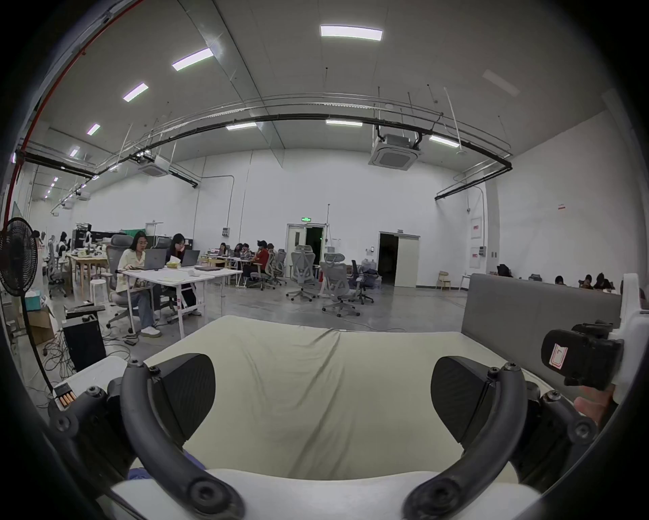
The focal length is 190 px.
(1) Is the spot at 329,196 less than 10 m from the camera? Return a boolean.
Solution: True
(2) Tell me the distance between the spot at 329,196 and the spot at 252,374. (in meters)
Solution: 6.873 m.
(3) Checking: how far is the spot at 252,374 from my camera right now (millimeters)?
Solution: 728 mm.
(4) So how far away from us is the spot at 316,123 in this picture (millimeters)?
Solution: 5073 mm.
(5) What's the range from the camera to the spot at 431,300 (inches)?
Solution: 193.0 in.
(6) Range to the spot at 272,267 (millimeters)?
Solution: 5096 mm.
